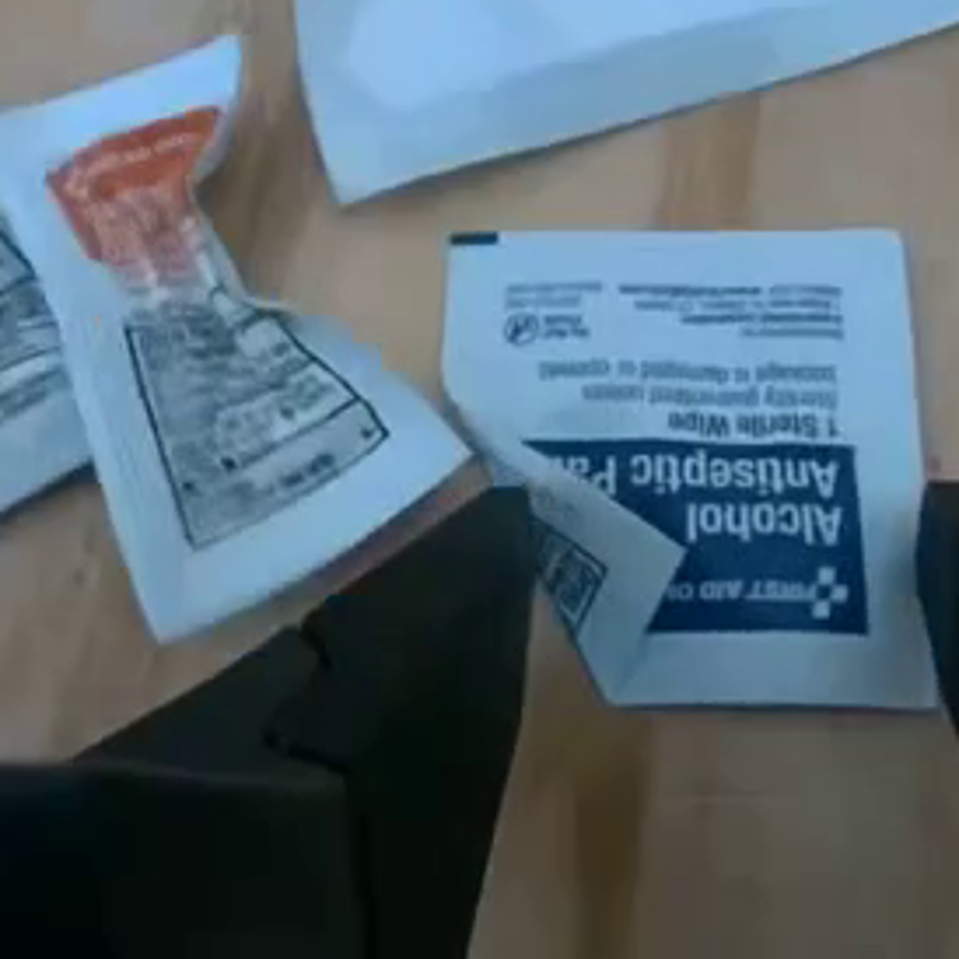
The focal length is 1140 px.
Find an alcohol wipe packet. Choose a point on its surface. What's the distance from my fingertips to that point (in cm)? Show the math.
Where the fingertips would meet: at (724, 524), depth ≈ 10.9 cm
Alcohol wipe packet: at (691, 456), depth ≈ 11.5 cm
Forward = object depth - fingertip depth = 11.5 - 10.9 = 0.6 cm
Right of the fingertips ≈ -0.3 cm
Down from the fingertips ≈ -0.6 cm
Distance = sqrt(forward^2 + right^2 + down^2) = sqrt(0.6^2 + (-0.3)^2 + (-0.6)^2) = 0.9 cm
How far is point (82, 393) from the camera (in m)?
0.11
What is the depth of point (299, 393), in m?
0.11
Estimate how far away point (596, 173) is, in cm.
12.7
